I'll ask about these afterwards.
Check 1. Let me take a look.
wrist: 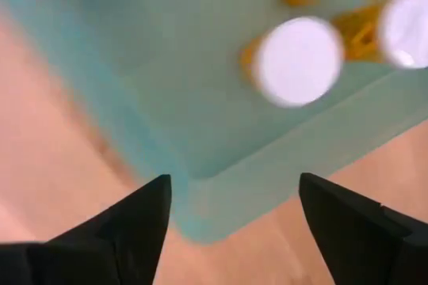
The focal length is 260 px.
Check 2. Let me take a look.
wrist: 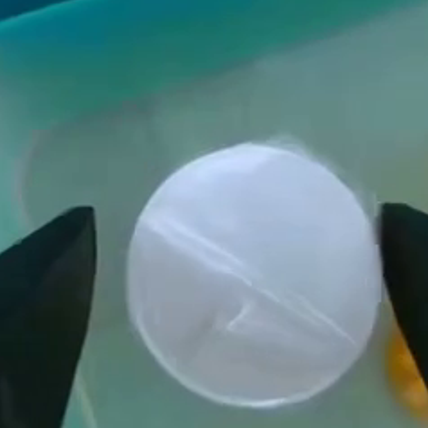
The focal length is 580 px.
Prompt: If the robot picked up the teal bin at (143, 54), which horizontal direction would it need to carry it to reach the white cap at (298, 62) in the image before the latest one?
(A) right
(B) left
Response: (A) right

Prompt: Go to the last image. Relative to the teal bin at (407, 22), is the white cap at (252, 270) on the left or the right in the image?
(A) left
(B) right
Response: (A) left

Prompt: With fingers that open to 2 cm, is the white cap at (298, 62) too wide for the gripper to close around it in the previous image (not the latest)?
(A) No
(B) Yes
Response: (B) Yes

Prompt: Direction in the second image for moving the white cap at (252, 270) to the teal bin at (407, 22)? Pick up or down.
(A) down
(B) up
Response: (B) up

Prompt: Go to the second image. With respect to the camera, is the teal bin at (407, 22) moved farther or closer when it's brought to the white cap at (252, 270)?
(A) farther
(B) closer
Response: (B) closer

